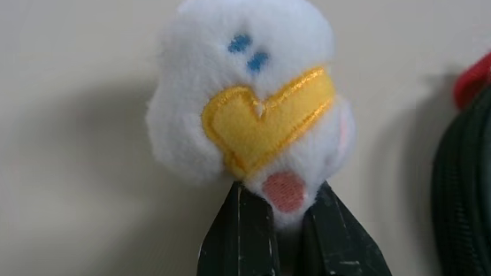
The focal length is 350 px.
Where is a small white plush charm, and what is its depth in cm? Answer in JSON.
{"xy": [251, 95], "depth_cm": 7.4}
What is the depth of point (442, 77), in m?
0.149
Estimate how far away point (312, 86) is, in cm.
7.5
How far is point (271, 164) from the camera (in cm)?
7.3
